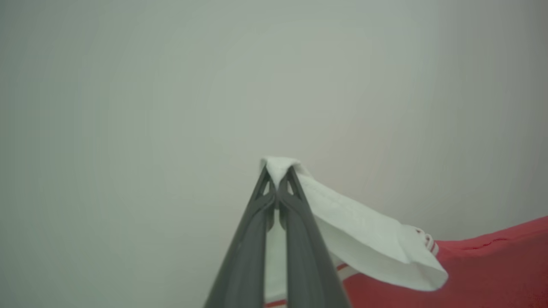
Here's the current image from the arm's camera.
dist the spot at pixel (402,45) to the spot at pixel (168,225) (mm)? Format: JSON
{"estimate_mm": 557}
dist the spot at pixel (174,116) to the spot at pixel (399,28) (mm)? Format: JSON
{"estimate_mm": 460}
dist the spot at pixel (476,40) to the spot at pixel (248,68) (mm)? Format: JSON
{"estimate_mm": 517}
